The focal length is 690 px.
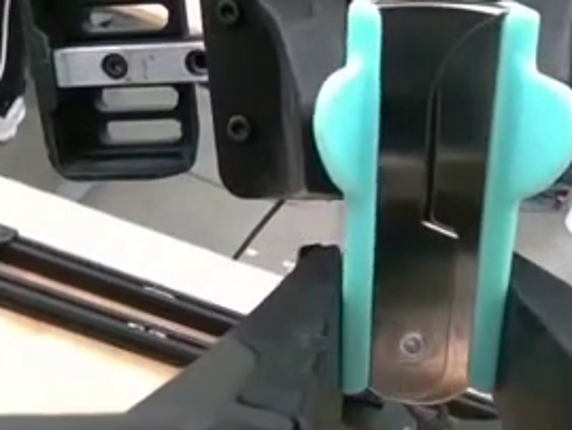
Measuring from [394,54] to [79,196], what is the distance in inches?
96.36

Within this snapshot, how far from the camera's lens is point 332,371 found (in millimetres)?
84

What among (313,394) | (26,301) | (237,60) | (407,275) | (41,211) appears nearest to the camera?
(313,394)

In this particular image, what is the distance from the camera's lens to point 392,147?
0.280 feet

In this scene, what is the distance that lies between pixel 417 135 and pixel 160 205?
99.84 inches

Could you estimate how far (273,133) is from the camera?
15.2cm

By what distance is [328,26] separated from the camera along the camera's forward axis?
12.5cm

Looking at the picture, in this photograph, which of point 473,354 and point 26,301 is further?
point 26,301

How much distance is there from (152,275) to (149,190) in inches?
79.11

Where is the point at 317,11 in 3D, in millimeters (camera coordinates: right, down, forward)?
(6, -39, 130)

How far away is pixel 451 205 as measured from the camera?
8.7 cm

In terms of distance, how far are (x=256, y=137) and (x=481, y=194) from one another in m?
0.076

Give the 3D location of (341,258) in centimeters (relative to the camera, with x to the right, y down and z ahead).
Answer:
(0.8, 0.6, 10.0)

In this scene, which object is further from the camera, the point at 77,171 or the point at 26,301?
the point at 26,301

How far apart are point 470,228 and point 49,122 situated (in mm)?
120

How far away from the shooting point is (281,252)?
2.578 m

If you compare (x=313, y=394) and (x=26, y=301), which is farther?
(x=26, y=301)

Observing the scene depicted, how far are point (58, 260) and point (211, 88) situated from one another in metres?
0.527

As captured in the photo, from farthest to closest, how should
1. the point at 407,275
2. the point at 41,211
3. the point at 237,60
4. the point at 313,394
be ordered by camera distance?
1. the point at 41,211
2. the point at 237,60
3. the point at 407,275
4. the point at 313,394

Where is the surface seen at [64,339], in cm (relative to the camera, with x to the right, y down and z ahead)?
(-17.7, 9.9, 58.6)

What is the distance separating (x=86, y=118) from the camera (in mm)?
179

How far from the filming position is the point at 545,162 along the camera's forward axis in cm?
8.3

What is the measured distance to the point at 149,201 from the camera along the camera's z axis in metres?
2.568
